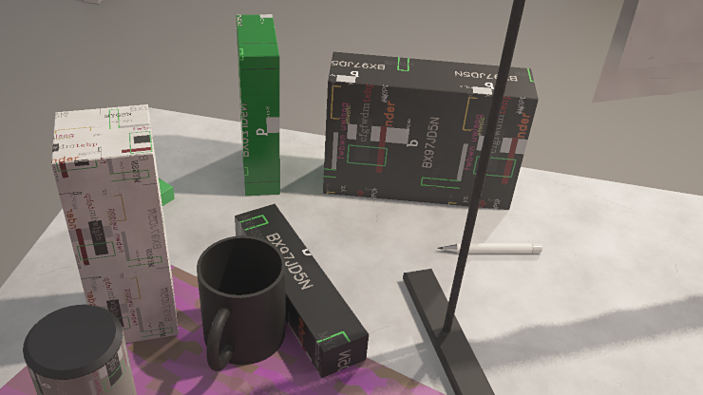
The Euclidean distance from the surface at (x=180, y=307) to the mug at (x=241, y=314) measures five inches.
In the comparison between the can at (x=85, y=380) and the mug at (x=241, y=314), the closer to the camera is the can.
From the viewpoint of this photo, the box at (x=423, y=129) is thirty inches away.
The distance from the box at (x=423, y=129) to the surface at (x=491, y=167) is four inches.
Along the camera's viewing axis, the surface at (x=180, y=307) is twenty-seven inches out.
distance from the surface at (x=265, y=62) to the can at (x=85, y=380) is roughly fourteen inches
